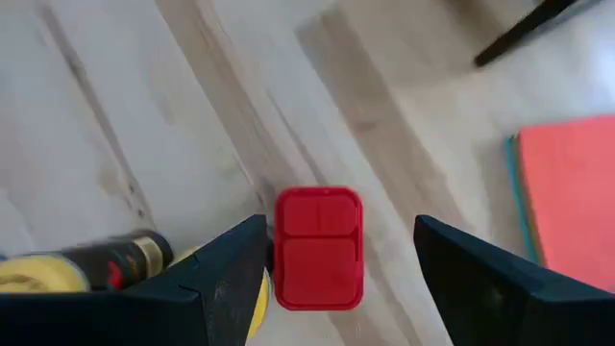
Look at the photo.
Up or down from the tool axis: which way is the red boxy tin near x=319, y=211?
Move down.
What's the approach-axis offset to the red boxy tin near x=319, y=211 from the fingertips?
Approximately 5.3 centimeters.
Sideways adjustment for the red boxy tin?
Around 0.8 centimeters to the left.
